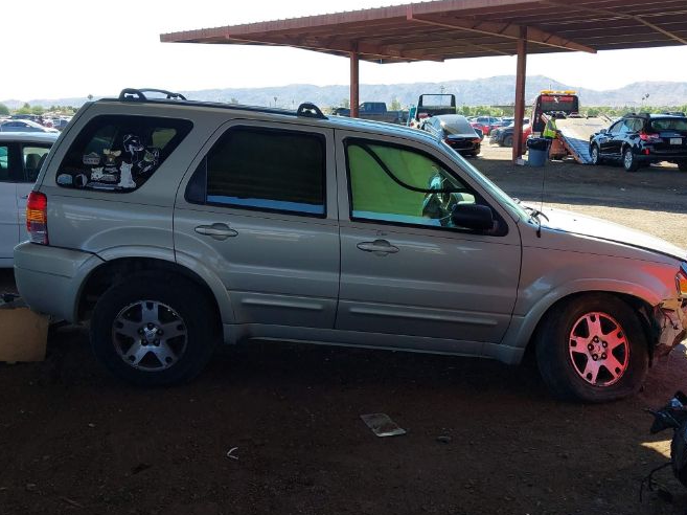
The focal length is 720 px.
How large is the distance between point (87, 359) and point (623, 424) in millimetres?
3864

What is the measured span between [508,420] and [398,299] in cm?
105

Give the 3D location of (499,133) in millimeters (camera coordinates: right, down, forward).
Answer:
(9428, -7497, 43599)

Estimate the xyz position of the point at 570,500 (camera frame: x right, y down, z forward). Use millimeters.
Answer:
(1162, 1245, 3686)

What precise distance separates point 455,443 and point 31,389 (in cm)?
288

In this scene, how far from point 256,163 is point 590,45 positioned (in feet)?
98.3

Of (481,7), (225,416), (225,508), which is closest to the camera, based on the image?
(225,508)

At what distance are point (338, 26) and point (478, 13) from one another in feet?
19.4

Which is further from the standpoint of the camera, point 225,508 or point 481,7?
point 481,7

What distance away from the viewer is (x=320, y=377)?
536 cm

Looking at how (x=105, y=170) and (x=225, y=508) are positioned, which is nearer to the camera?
(x=225, y=508)

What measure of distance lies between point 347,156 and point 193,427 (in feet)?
6.66

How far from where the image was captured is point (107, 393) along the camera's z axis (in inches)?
195

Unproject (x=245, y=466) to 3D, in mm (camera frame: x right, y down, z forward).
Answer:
(-541, 1149, 3994)

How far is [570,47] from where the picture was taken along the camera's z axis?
99.9 ft

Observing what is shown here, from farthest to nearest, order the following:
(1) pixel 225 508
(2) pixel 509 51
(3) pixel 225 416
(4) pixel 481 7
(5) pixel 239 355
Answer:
(2) pixel 509 51
(4) pixel 481 7
(5) pixel 239 355
(3) pixel 225 416
(1) pixel 225 508

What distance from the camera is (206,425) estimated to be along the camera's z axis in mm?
4491

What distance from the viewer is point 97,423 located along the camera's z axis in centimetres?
448

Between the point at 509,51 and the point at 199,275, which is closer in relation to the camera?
the point at 199,275

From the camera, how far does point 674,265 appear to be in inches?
190

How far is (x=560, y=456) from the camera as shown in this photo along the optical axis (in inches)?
164

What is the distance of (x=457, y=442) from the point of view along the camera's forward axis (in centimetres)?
435

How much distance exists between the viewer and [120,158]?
4.99 m
